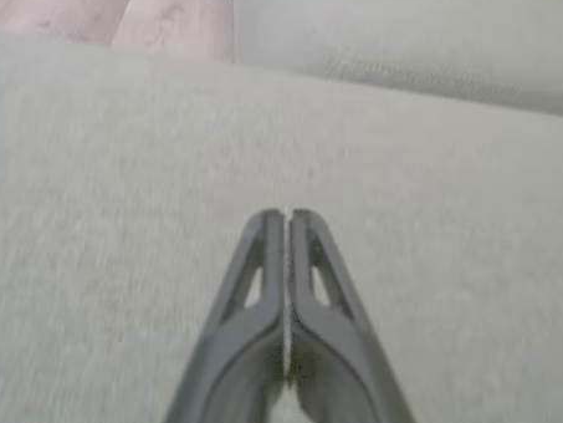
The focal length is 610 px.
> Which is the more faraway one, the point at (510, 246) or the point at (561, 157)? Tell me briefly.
It would be the point at (561, 157).
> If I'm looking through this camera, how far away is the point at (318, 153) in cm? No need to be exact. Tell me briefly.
Close to 31 cm.
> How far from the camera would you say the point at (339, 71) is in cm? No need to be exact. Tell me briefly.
60 cm or so.
